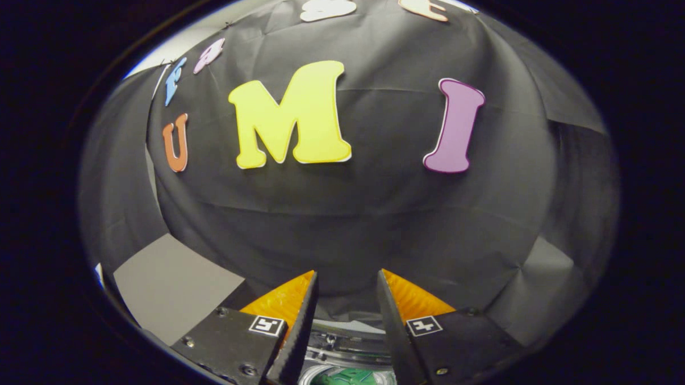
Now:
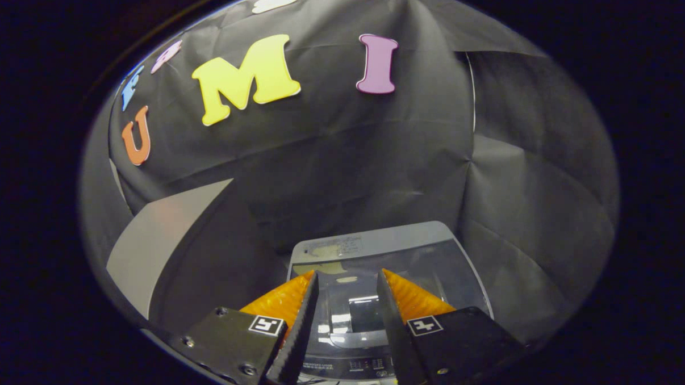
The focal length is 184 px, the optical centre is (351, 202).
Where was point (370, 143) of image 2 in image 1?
[421, 230]
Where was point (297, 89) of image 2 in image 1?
[347, 155]
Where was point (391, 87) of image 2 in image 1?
[464, 164]
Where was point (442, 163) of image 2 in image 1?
[490, 262]
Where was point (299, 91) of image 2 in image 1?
[349, 157]
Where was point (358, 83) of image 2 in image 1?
[426, 157]
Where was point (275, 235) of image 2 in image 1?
hidden
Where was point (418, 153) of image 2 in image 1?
[470, 247]
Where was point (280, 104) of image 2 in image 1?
[324, 167]
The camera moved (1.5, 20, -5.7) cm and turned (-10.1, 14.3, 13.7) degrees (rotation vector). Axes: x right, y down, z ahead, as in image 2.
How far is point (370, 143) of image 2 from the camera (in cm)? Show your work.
In image 1: (421, 230)
Lens distortion: too large to triangulate
Estimated depth ≈ 60.3 cm
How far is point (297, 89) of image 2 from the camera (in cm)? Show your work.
In image 1: (347, 155)
Lens distortion: too large to triangulate
Estimated depth ≈ 41.8 cm
